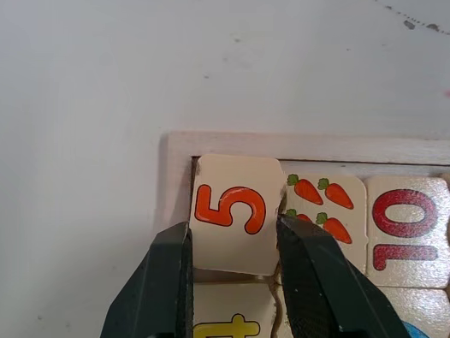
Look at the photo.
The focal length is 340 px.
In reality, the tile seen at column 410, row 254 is 2.5 cm wide.
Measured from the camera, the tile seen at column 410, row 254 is 10.7 cm away.
